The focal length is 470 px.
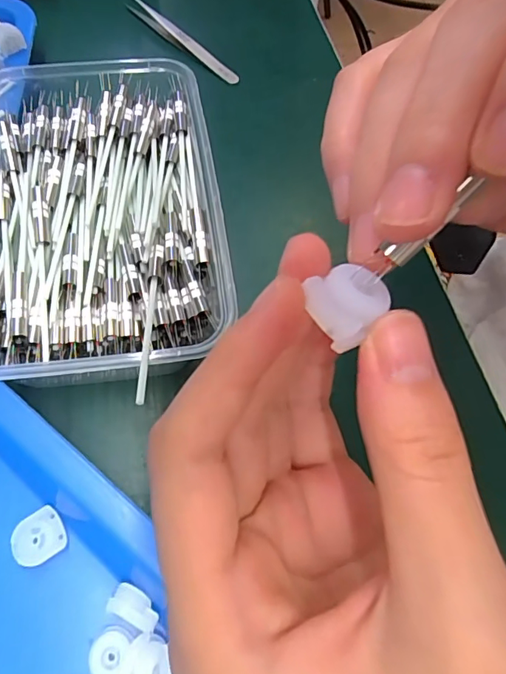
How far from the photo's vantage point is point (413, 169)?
0.087 meters

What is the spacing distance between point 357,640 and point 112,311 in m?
0.132

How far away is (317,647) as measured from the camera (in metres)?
0.102

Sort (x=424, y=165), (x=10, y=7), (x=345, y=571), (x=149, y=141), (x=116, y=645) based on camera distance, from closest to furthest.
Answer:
1. (x=424, y=165)
2. (x=345, y=571)
3. (x=116, y=645)
4. (x=149, y=141)
5. (x=10, y=7)

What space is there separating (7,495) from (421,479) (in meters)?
0.172

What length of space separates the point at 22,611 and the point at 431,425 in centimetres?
17.3

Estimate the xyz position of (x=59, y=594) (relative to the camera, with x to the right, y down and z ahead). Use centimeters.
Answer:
(-7.5, 9.2, 19.2)

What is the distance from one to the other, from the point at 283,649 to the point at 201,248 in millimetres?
132

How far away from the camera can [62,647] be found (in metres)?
0.186

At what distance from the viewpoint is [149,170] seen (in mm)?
218

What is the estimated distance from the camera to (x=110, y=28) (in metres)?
0.359

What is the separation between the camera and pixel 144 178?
0.701 feet

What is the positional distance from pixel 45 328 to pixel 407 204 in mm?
150

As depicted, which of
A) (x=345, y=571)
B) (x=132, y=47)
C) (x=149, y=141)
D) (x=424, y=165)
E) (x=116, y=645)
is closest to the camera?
(x=424, y=165)

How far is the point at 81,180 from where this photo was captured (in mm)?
207

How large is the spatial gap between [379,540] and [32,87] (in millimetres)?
250

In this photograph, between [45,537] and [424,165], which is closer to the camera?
[424,165]

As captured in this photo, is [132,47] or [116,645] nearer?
[116,645]

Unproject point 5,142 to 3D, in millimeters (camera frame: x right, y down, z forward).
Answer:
(-120, -95, 197)

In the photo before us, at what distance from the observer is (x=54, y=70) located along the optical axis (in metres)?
0.213

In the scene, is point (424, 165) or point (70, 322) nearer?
point (424, 165)

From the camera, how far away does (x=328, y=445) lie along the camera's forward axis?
14.4cm

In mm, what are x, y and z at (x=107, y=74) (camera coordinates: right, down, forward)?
(-79, -142, 220)
